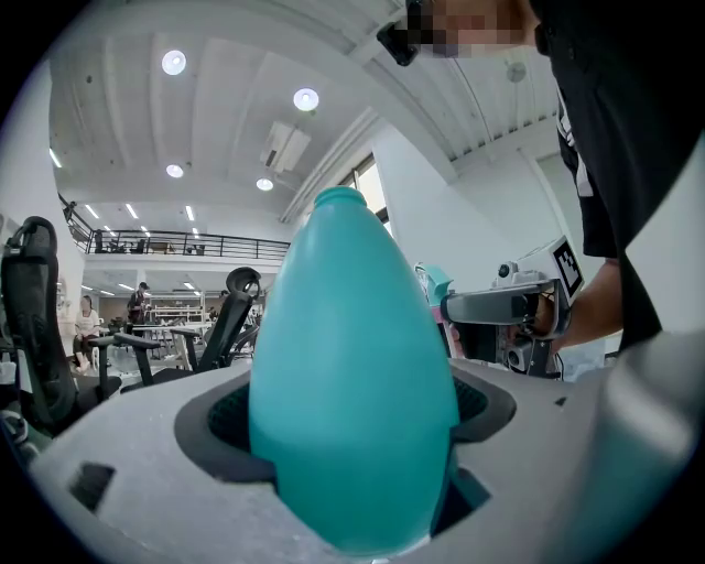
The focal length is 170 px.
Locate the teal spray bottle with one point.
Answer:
[353, 386]

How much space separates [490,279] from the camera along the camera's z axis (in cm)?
107.8

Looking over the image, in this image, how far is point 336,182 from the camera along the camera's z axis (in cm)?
319.2
